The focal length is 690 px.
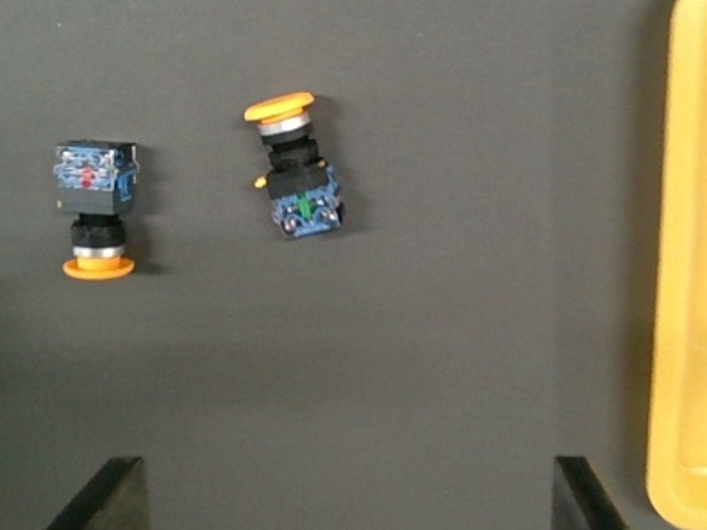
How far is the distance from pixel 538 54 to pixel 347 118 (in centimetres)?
11.1

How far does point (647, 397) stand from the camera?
16.58 inches

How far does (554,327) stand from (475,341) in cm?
4.8

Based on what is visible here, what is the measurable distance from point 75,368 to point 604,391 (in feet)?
1.121

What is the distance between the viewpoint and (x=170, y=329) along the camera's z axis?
0.449 m

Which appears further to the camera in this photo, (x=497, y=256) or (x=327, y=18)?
(x=497, y=256)

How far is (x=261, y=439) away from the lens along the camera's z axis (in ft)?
1.528

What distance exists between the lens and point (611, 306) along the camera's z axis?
40.6 cm

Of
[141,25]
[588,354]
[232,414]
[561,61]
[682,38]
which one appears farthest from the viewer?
[232,414]

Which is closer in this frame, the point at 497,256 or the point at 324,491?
the point at 497,256

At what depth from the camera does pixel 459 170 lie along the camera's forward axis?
0.394 meters

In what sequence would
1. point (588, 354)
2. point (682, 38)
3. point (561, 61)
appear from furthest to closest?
point (588, 354) → point (561, 61) → point (682, 38)

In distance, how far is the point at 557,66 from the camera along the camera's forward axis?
368 mm

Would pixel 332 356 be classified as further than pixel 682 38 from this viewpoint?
Yes

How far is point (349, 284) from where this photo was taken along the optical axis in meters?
0.424

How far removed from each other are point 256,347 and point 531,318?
0.173 meters

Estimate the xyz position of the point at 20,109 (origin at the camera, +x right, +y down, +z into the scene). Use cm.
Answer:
(-19.9, -9.3, 41.6)

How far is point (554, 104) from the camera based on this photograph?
1.229ft

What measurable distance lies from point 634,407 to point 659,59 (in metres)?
0.210

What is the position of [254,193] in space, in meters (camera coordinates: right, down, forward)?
(-0.059, -0.043, 0.414)

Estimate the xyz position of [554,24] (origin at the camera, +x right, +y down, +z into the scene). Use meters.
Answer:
(0.108, -0.130, 0.362)

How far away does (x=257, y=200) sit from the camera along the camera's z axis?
0.416 metres

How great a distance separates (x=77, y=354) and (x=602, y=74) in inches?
14.53
